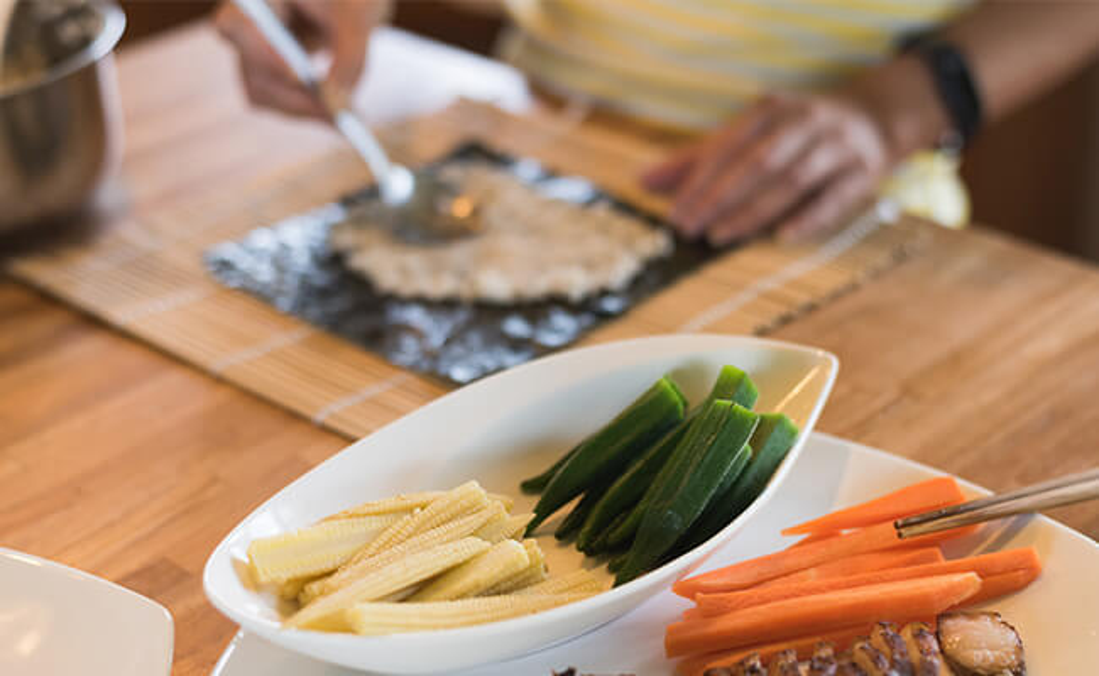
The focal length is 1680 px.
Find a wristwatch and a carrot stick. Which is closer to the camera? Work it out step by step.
Wristwatch: at (954, 88), depth ≈ 86.0 cm
Carrot stick: at (878, 578), depth ≈ 54.5 cm
Depths: 54.5 < 86.0
Answer: carrot stick
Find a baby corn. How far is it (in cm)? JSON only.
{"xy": [448, 612], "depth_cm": 51.2}
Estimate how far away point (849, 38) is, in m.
0.894
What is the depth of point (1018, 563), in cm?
54.5
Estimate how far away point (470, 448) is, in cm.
58.5
